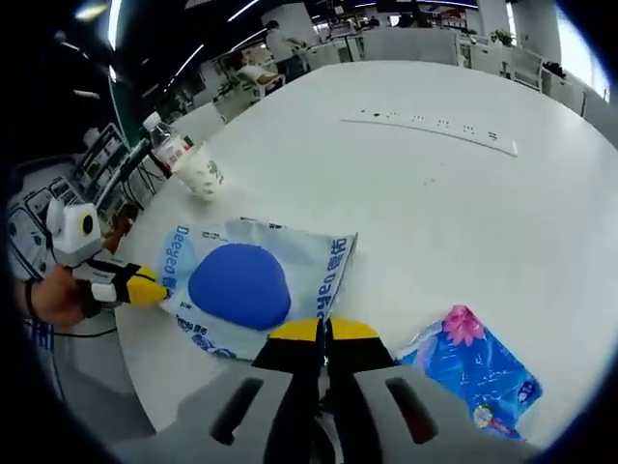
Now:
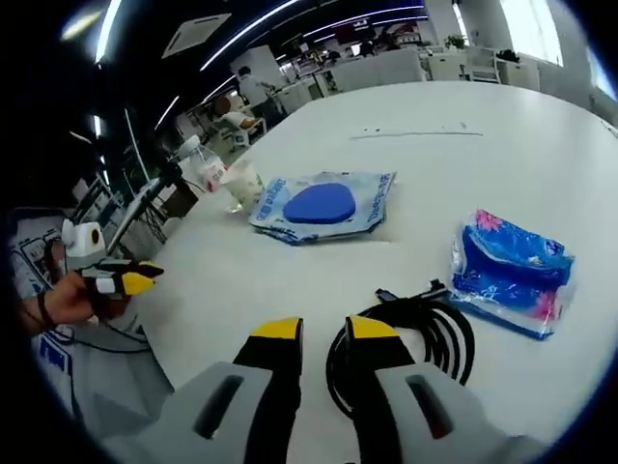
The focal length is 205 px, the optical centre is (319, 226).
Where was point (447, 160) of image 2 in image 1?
[453, 188]
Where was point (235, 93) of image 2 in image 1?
[264, 45]
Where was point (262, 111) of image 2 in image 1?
[286, 67]
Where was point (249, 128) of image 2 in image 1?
[266, 83]
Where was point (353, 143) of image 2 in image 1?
[341, 128]
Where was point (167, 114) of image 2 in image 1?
[189, 62]
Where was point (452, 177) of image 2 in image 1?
[448, 220]
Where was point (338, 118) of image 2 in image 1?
[342, 90]
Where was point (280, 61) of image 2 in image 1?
[316, 20]
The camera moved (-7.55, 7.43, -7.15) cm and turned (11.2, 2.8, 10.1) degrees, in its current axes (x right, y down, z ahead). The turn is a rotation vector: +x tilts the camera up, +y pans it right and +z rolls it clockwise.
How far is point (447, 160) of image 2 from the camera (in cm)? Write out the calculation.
In image 1: (453, 188)
Lens distortion: too large to triangulate
Depth by eye ≈ 25.9 cm
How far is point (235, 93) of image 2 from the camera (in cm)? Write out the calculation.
In image 1: (264, 45)
Lens distortion: too large to triangulate
Depth by eye ≈ 389.1 cm
